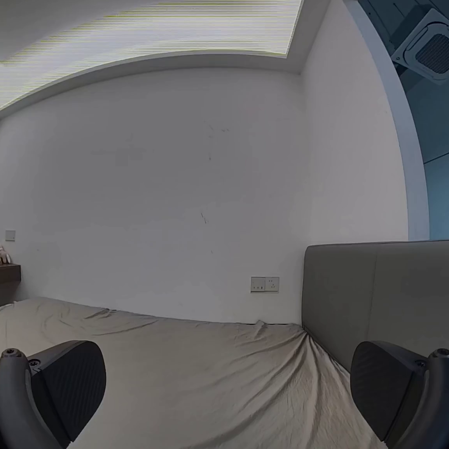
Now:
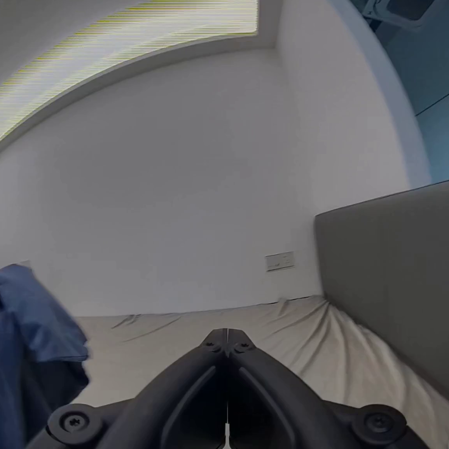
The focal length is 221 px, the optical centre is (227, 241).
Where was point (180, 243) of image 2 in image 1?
[169, 248]
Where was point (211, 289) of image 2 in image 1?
[191, 299]
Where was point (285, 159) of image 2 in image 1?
[289, 186]
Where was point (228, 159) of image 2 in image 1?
[233, 174]
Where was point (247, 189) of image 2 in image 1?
[245, 207]
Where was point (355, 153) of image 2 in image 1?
[360, 194]
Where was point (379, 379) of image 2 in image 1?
[348, 416]
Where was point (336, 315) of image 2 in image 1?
[312, 347]
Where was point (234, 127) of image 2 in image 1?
[245, 144]
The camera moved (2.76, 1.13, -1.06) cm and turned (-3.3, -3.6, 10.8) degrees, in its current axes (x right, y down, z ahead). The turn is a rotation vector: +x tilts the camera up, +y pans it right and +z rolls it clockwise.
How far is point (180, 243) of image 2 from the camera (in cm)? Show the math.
Same point in image 1: (169, 248)
Lens distortion: small
Without the rotation = (169, 248) rotated by (3.3, 3.6, -10.8) degrees = (185, 245)
Shift in x = 185 - 180 = 5 px, too small to triangulate
Depth by eye ≈ 139.6 cm
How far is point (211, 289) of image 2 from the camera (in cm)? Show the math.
Same point in image 1: (191, 299)
Lens distortion: small
Without the rotation = (191, 299) rotated by (3.3, 3.6, -10.8) degrees = (215, 290)
Shift in x = 215 - 211 = 4 px, too small to triangulate
Depth by eye ≈ 139.5 cm
